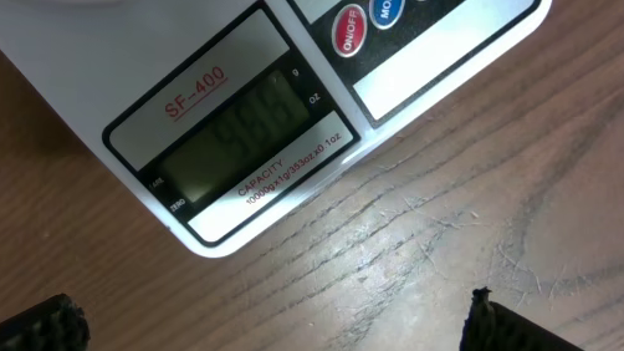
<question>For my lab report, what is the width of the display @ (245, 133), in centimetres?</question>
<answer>2.2 cm</answer>
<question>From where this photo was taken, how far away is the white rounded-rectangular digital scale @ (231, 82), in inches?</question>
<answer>5.1 in</answer>
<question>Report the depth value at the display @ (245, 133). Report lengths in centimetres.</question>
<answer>13.6 cm</answer>
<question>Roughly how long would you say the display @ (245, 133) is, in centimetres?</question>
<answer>5.2 cm</answer>
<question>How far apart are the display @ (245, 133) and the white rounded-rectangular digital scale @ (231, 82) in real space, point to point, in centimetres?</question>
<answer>1.7 cm</answer>
